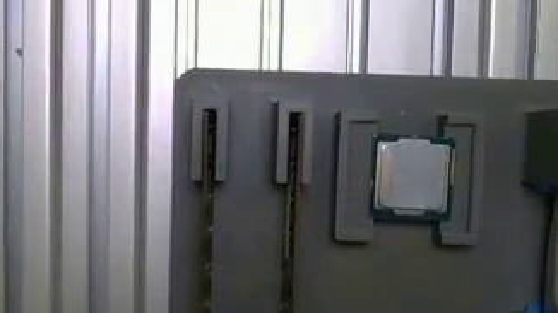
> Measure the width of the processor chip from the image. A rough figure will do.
About 3 cm across.
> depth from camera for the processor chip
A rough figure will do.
That's 29 cm.
